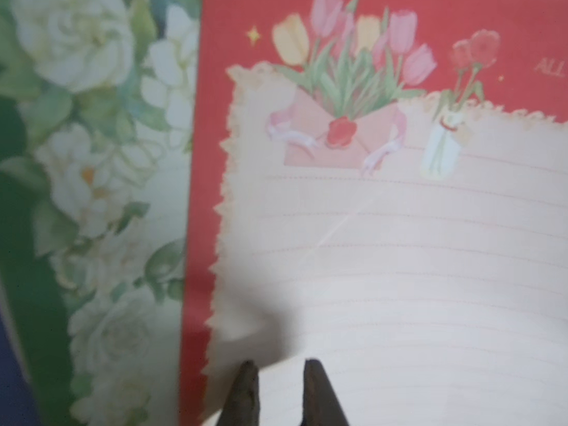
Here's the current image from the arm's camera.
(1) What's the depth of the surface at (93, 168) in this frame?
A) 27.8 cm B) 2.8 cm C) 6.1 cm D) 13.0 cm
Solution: C
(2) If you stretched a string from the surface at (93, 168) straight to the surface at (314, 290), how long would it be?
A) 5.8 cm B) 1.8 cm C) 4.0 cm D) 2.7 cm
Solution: A
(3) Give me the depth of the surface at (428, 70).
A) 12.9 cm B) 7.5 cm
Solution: B
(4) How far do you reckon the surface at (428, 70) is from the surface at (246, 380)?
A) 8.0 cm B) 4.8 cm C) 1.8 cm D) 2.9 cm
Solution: A
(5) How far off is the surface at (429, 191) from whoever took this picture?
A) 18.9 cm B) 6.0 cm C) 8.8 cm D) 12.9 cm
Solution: C
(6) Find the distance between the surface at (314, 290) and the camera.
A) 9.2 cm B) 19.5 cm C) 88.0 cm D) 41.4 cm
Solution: A
